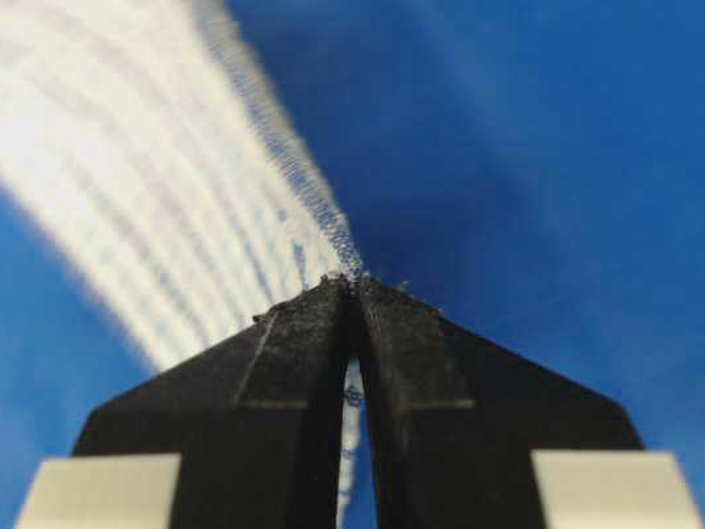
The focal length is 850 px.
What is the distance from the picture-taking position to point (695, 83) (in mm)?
312

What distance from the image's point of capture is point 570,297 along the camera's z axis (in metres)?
0.29

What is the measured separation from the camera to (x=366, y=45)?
33.0 cm

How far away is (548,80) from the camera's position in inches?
12.55

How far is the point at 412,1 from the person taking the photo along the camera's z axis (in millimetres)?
336

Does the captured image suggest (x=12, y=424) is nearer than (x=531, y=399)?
No

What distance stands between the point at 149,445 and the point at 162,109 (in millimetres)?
247

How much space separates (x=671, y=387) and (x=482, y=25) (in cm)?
15.2

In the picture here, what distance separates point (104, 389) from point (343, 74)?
0.15 m

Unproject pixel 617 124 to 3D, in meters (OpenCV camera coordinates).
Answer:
(0.096, -0.051, 0.309)

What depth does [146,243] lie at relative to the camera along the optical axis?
11.90 inches

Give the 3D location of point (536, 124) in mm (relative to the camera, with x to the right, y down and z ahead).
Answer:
(67, -51, 313)

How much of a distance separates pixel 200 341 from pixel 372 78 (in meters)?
0.12

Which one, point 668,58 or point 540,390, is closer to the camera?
point 540,390

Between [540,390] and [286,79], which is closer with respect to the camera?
[540,390]

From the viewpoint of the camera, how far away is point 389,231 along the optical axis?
303 millimetres

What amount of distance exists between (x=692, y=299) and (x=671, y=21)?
4.34 inches

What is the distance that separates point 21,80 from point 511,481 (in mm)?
289

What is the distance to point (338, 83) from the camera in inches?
12.82

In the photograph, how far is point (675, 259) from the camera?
0.952 feet

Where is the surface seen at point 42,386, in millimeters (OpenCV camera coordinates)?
(-107, 42, 293)
